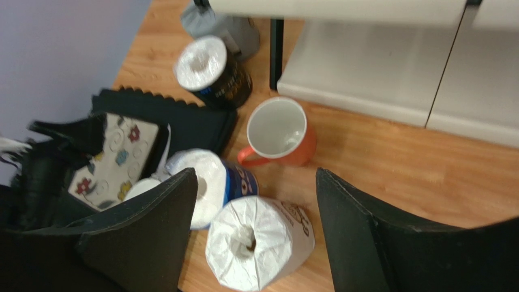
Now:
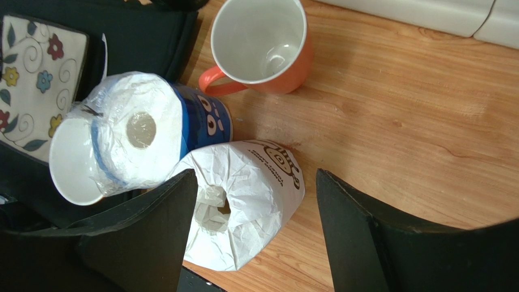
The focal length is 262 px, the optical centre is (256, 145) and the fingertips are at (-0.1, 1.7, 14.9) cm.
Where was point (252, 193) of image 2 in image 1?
[271, 229]
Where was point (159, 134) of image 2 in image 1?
[209, 190]
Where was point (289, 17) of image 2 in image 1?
[297, 116]
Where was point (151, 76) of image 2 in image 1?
[206, 151]
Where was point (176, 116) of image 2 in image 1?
[221, 178]
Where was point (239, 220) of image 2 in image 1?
[262, 247]
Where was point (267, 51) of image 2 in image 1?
[284, 136]
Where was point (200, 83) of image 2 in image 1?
[238, 157]
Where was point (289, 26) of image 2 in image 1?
[298, 120]
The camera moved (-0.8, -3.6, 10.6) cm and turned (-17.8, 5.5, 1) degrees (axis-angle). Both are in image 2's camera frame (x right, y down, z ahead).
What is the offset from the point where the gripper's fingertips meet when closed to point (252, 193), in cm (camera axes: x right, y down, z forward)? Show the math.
Same point in image 1: (271, 229)
Lens distortion: small
Without the rotation = (271, 229) rotated by (17.8, -5.5, -1) degrees = (246, 145)
Shift in y = 145 - 193 = -48 px
Pixels from centre = 145 - 145 = 0 px
Depth = (focal length * move down - pixels from centre * move ahead) / shift = (262 * (-3.6) - 0 * 10.6) / (-48) = (-943.2 - 0) / (-48) = -943.2 / (-48) = 19.7 cm
Right of the camera = (x - centre x) * depth / focal length = (252 - 256) * 19.7 / 262 = -0.3 cm
Down from the camera = (y - centre y) * depth / focal length = (193 - 145) * 19.7 / 262 = 3.6 cm
From the fingertips = (right, down, depth) - fingertips = (-0.3, 3.6, 19.7) - (-0.1, 1.7, 14.9) = (-0.2, 1.9, 4.8) cm
Between the fingers? no
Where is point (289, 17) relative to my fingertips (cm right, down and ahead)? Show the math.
Same point in image 1: (297, 116)
Lens distortion: small, but there's too little parallax to triangulate reliably
Estimated depth ≈ 23.8 cm
Right of the camera = (x - centre x) * depth / focal length = (289 - 256) * 23.8 / 262 = 3.0 cm
Down from the camera = (y - centre y) * depth / focal length = (17 - 145) * 23.8 / 262 = -11.6 cm
From the fingertips = (right, down, depth) - fingertips = (3.0, -11.6, 23.8) - (-0.1, 1.7, 14.9) = (3.1, -13.3, 8.9) cm
Between the fingers? no
